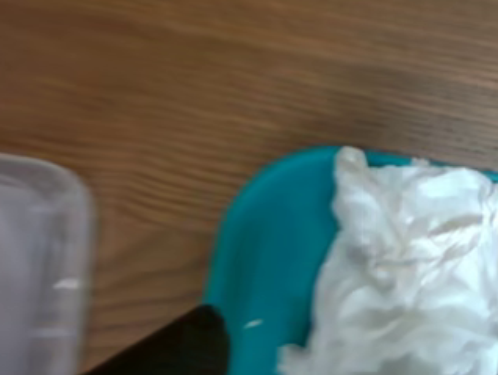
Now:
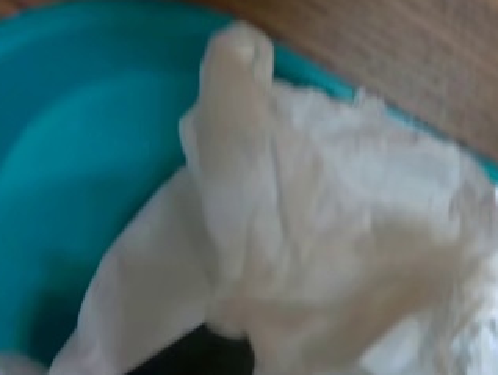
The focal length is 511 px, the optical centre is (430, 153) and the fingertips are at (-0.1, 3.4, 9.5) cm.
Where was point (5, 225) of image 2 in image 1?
[265, 286]
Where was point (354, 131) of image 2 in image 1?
[412, 177]
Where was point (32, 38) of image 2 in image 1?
[257, 190]
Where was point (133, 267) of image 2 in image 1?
[330, 283]
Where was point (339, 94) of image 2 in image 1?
[401, 164]
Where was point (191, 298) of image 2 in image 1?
[359, 284]
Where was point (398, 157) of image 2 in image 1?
[438, 182]
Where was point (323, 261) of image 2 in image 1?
[414, 237]
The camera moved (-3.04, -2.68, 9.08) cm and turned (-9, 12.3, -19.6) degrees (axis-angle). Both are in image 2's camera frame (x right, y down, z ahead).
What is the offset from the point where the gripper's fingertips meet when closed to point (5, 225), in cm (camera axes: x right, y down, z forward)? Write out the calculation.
In image 1: (265, 286)
Lens distortion: small
With the camera's turn undone = (265, 286) rotated by (9, -12.3, 19.6) degrees = (114, 126)
Shift in x = 114 - 5 = 109 px
Pixels from centre = 114 - 430 = -316 px
Depth = (focal length * move right - pixels from centre * move ahead) / shift = (511 * (-3.04) - (-316) * 9.08) / 109 = (-1553.44 - (-2869.28)) / 109 = 1315.84 / 109 = 12.1 cm
Right of the camera = (x - centre x) * depth / focal length = (5 - 430) * 12.1 / 511 = -10.1 cm
Down from the camera = (y - centre y) * depth / focal length = (225 - 153) * 12.1 / 511 = 1.7 cm
Offset = (right, down, depth) - fingertips = (-10.1, 1.7, 12.1) - (-0.1, 3.4, 9.5) = (-10.0, -1.7, 2.6) cm
Would closing now pinch that exact spot? no
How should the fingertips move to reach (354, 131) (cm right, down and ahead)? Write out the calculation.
In image 1: (412, 177)
Lens distortion: small
With the camera's turn undone = (412, 177) rotated by (9, -12.3, 19.6) degrees = (308, 70)
Shift in y = 70 - 131 = -61 px
Pixels from centre = 70 - 153 = -83 px
Depth = (focal length * move down - pixels from centre * move ahead) / shift = (511 * (-2.68) - (-83) * 9.08) / (-61) = (-1369.48 - (-753.64)) / (-61) = -615.84 / (-61) = 10.1 cm
Right of the camera = (x - centre x) * depth / focal length = (354 - 430) * 10.1 / 511 = -1.5 cm
Down from the camera = (y - centre y) * depth / focal length = (131 - 153) * 10.1 / 511 = -0.4 cm
Offset = (right, down, depth) - fingertips = (-1.5, -0.4, 10.1) - (-0.1, 3.4, 9.5) = (-1.4, -3.8, 0.6) cm
Would closing now pinch that exact spot? no
